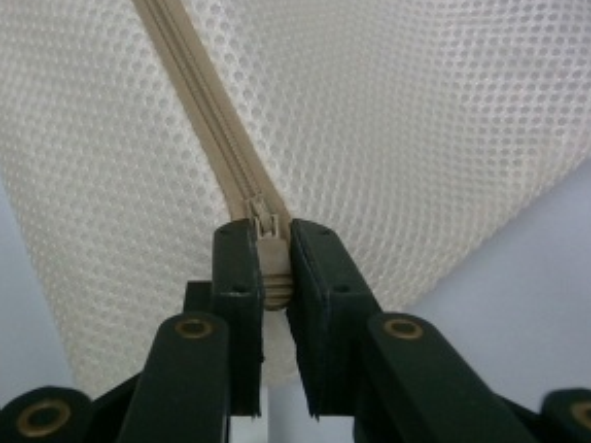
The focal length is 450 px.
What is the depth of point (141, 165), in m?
0.113
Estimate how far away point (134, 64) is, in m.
0.127
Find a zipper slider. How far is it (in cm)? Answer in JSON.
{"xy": [272, 250], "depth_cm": 9.7}
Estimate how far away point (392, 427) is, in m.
0.062
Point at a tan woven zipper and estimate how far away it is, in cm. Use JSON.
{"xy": [256, 202], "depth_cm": 10.4}
